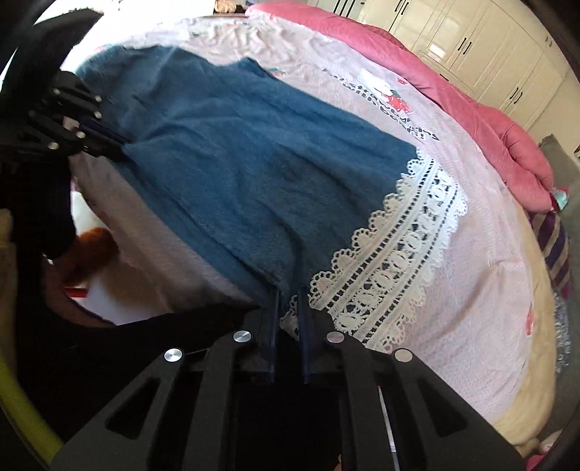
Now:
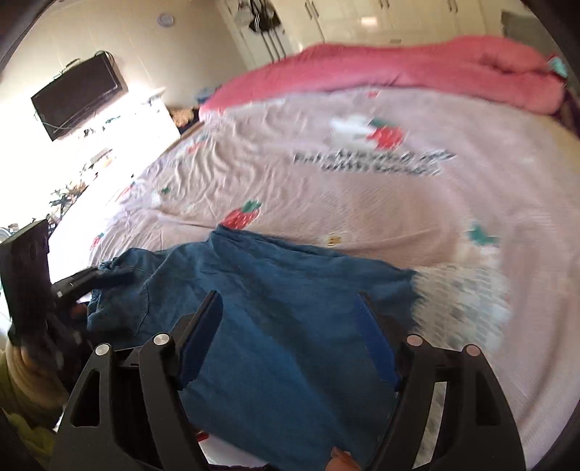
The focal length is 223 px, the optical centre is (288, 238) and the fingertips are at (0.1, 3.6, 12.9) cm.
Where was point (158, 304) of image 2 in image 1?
[156, 93]
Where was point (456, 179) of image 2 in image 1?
[434, 149]
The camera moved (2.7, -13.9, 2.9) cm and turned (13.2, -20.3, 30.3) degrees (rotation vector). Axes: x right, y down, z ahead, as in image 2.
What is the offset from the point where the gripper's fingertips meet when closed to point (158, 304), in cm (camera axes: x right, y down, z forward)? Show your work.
Same point in image 1: (156, 93)
Lens distortion: too large to triangulate
Depth by eye ~ 23.9 cm
Right of the camera ~ -16.5 cm
Down from the camera ~ 8.3 cm
Offset = (right, down, depth) - fingertips = (-16.5, 8.3, 23.9) - (0.1, 3.6, 12.9) = (-16.6, 4.7, 11.0) cm
Would closing now pinch that exact spot? no
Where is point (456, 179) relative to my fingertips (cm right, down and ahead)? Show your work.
Same point in image 1: (434, 149)
Lens distortion: too large to triangulate
Depth by eye ~ 20.9 cm
Right of the camera ~ 20.7 cm
Down from the camera ~ -7.3 cm
Offset = (right, down, depth) - fingertips = (20.7, -7.3, 20.9) - (0.1, 3.6, 12.9) = (20.6, -10.9, 8.0) cm
Would closing now pinch that exact spot? no
